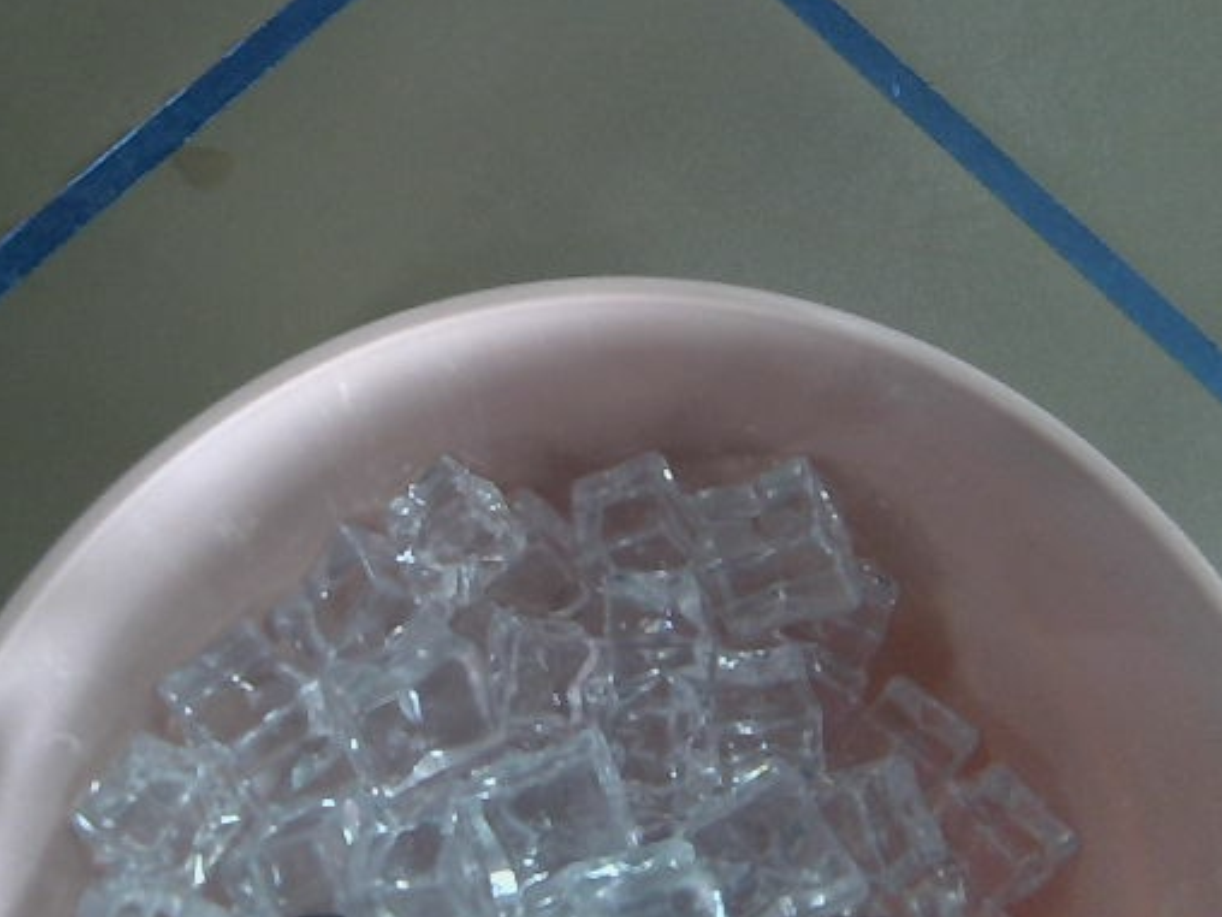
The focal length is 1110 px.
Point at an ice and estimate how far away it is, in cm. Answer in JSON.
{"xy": [626, 509], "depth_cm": 21.0}
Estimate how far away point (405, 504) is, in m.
0.207
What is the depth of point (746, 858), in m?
0.194
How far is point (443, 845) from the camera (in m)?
0.181
